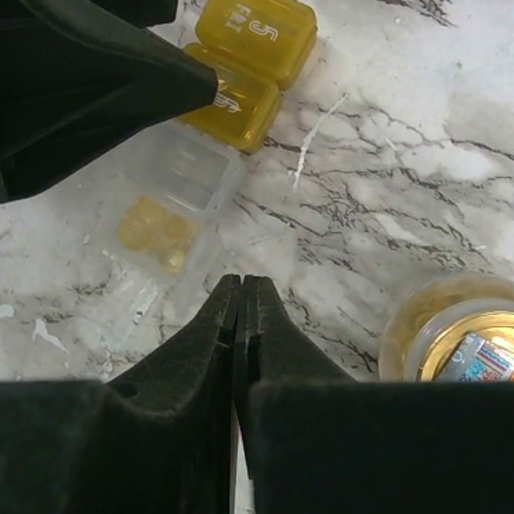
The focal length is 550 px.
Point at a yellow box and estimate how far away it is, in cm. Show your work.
Location: (256, 25)
Endpoints: (207, 1), (309, 55)
Apparent size = sqrt((309 - 207)^2 + (55 - 1)^2) = 115 px
True size: about 4.3 cm
Distance from the camera = focal length * true size / apparent size = 550 * 4.3 / 115 = 20.6 cm
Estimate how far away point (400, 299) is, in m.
0.21
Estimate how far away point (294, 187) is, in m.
0.22
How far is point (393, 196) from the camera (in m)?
0.21
